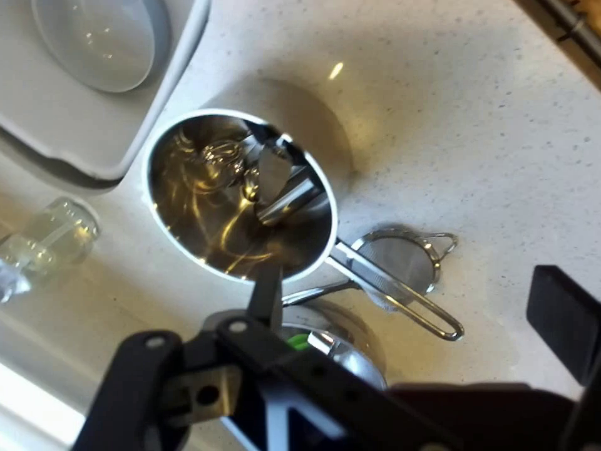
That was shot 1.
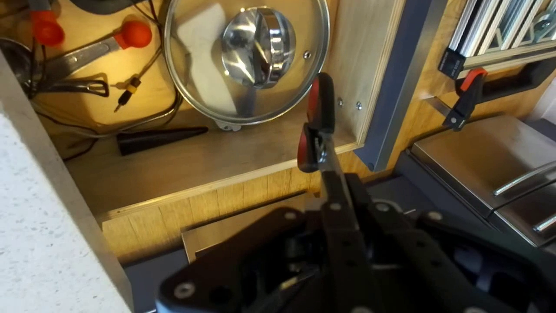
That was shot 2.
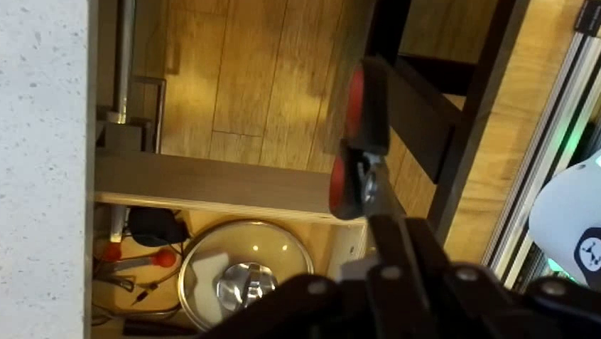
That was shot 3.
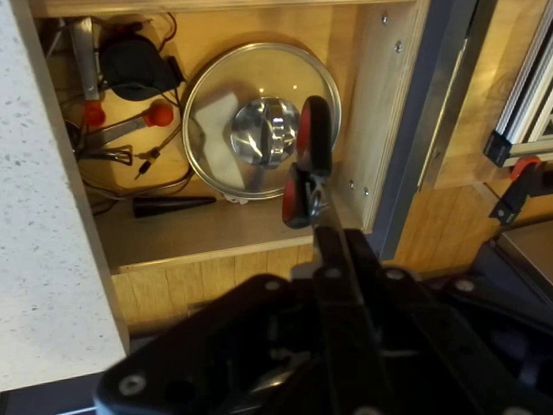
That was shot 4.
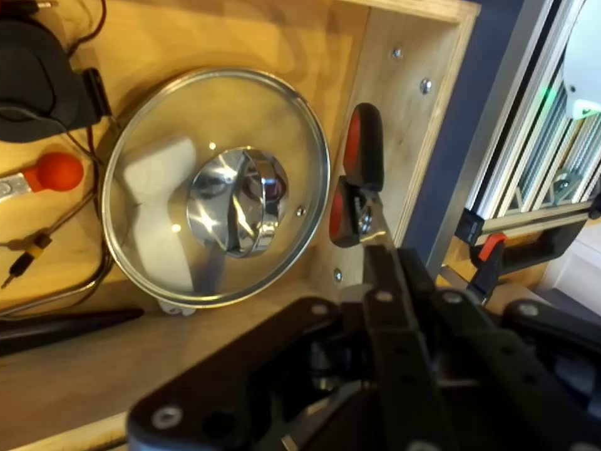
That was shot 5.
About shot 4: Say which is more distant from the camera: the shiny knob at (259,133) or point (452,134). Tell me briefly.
Point (452,134) lies farther out.
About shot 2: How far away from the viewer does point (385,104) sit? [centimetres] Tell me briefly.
The depth is 34.1 centimeters.
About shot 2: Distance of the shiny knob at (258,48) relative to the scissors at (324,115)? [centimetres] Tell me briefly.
Around 13.7 centimeters, point to point.
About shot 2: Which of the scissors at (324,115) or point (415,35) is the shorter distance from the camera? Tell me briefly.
I'd say the scissors at (324,115).
